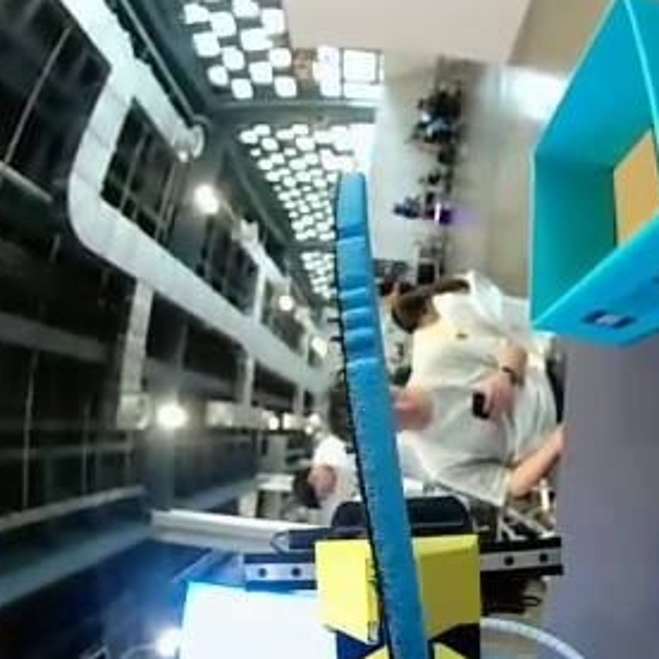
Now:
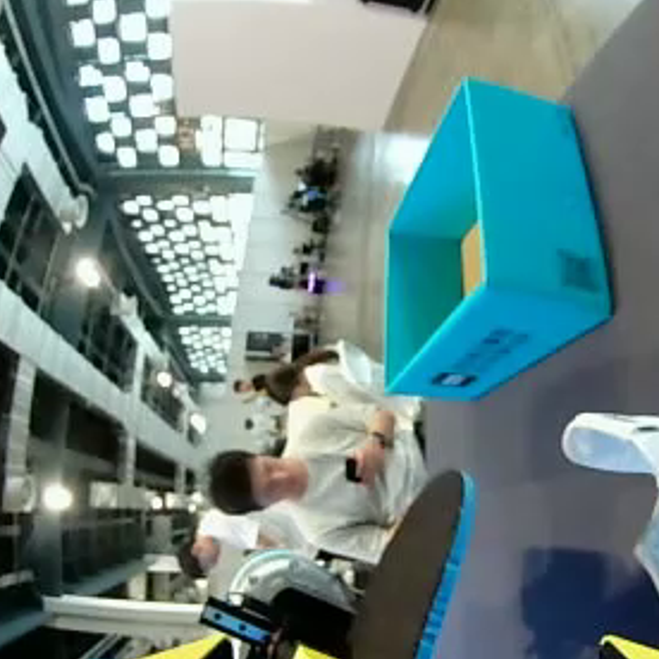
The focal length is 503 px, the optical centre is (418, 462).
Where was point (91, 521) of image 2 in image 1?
[206, 439]
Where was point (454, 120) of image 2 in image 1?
[610, 36]
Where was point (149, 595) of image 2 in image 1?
[259, 512]
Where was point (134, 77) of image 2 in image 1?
[243, 12]
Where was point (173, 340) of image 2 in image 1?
[295, 265]
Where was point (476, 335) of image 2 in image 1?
[646, 272]
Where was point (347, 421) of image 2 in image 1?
[476, 353]
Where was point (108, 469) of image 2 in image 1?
[226, 388]
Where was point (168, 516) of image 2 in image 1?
[284, 436]
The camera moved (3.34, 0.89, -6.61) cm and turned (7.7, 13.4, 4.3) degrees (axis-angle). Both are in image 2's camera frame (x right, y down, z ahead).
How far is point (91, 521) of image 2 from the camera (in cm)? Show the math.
Same point in image 1: (206, 439)
Lens distortion: too large to triangulate
Depth ≈ 653.1 cm
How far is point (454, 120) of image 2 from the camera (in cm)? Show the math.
Same point in image 1: (610, 36)
Lens distortion: too large to triangulate
Depth ≈ 52.0 cm
